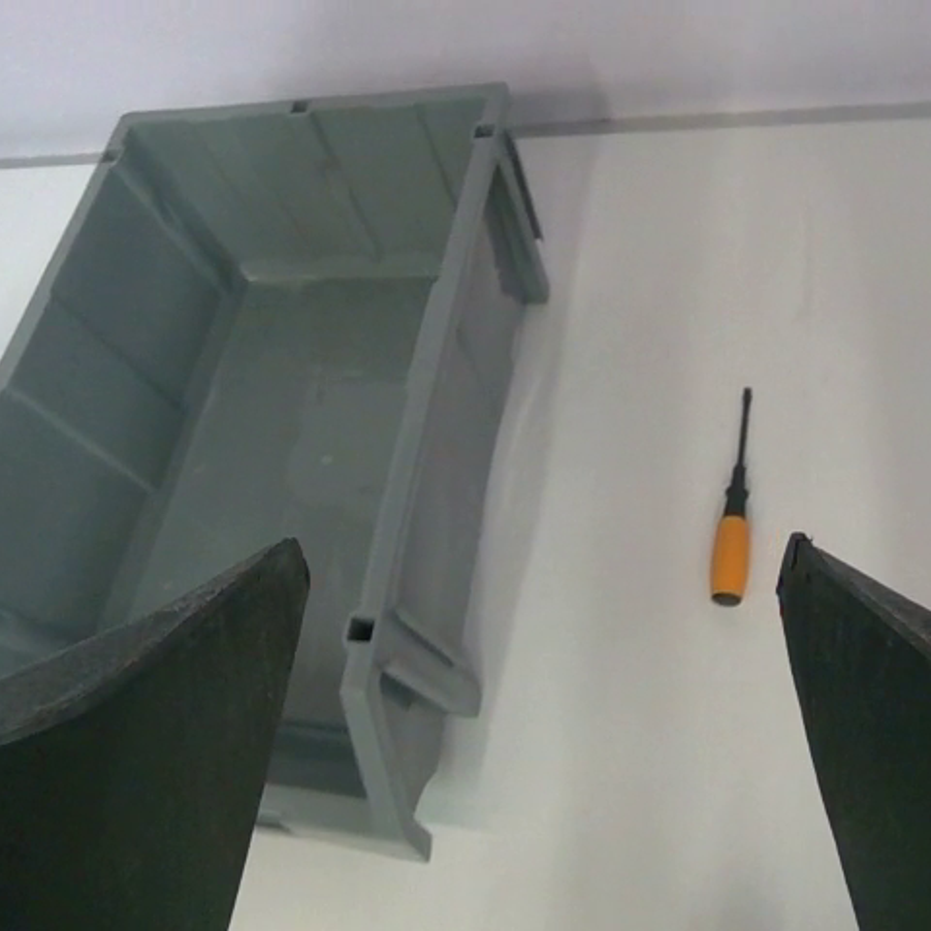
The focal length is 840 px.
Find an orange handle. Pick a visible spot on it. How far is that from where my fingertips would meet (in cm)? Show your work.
Where the fingertips would meet: at (541, 561), depth ≈ 14.9 cm
Orange handle: at (728, 567), depth ≈ 51.2 cm
Ahead = object depth − fingertip depth = 51.2 − 14.9 = 36.3 cm
Right of the fingertips ≈ 11.1 cm
Down from the fingertips ≈ 4.5 cm
Straight-line distance = √(ahead² + right² + down²) = √(36.3² + 11.1² + 4.5²) = 38.2 cm
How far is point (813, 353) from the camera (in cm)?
58.7
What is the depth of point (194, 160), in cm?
61.6
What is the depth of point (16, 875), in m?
0.066
